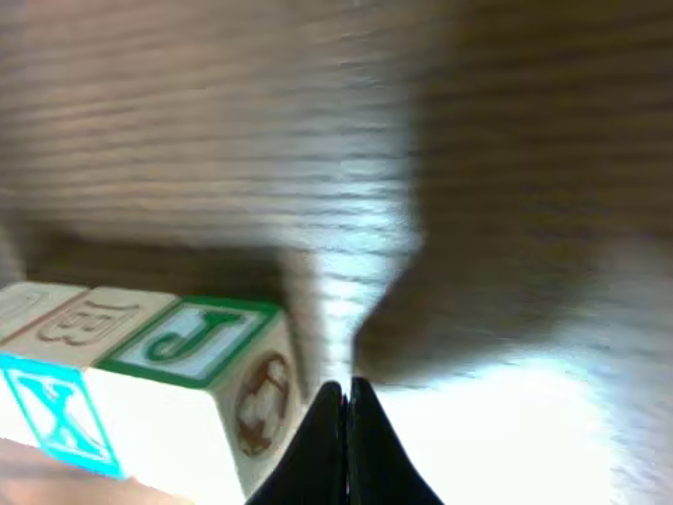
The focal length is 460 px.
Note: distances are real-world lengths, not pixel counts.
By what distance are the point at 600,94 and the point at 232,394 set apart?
0.256 ft

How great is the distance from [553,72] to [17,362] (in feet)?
0.38

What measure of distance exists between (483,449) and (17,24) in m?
0.13

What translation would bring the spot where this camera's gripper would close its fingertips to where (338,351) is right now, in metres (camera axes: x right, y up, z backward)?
(0.001, 0.013, -0.005)

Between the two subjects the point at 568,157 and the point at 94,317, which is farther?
the point at 94,317

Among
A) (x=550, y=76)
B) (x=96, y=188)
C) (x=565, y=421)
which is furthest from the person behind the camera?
(x=96, y=188)

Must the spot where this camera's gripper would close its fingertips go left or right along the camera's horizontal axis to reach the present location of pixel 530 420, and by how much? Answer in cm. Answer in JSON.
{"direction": "right", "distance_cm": 3.8}

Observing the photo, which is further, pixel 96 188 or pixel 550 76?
pixel 96 188

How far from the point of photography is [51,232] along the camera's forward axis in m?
0.12

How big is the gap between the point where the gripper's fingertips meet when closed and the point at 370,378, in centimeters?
1.1

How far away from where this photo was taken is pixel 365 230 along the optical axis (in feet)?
0.28

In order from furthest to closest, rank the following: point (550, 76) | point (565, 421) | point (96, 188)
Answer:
point (96, 188) → point (565, 421) → point (550, 76)

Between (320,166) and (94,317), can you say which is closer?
(320,166)

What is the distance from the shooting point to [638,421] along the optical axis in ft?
0.26

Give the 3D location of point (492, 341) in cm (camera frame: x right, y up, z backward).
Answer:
(2.9, -1.7, -8.4)

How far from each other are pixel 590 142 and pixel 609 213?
0.037 feet

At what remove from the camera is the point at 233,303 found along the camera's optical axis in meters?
0.10

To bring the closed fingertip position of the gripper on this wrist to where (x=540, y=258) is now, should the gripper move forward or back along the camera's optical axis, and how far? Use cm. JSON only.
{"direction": "back", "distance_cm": 2.0}

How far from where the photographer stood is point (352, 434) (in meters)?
0.07

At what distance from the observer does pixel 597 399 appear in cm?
8.1

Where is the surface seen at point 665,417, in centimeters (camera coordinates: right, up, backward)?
(5.7, -2.9, -7.8)

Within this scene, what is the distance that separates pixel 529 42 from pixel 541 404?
0.06 metres

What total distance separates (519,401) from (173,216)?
3.23 inches

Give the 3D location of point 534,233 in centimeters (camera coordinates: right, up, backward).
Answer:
(3.2, 0.3, -7.3)

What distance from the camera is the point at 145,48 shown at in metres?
0.09

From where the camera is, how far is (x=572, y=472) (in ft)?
0.30

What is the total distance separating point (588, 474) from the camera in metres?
0.09
